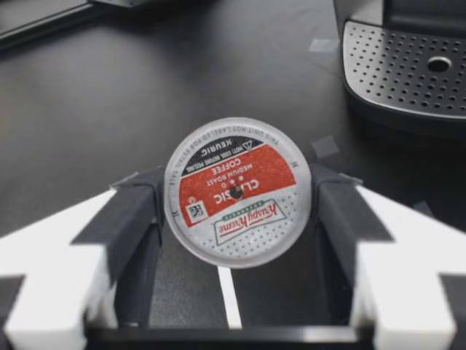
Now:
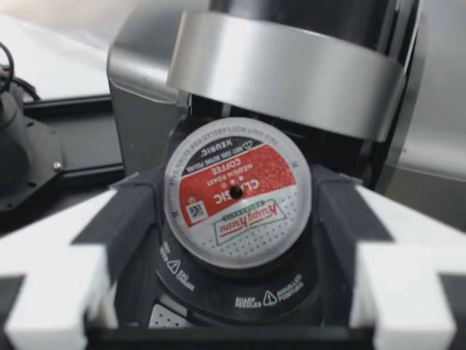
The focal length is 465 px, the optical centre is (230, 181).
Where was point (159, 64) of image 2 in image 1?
out of view
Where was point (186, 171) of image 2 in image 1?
moved
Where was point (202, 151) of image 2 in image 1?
moved
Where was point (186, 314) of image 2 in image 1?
[381, 21]
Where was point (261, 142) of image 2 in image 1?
moved
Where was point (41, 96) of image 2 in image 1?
out of view
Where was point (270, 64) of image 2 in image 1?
out of view
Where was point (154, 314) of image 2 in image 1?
[348, 28]
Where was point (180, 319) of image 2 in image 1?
[375, 28]
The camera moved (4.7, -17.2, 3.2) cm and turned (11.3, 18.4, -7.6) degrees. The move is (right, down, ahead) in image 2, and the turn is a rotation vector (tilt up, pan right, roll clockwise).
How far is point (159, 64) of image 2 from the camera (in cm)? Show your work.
In image 1: out of view, so can't triangulate
Depth by eye ≈ 27.2 cm
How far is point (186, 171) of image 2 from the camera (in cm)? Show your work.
In image 1: it moved, so can't triangulate
Depth by eye ≈ 12.2 cm
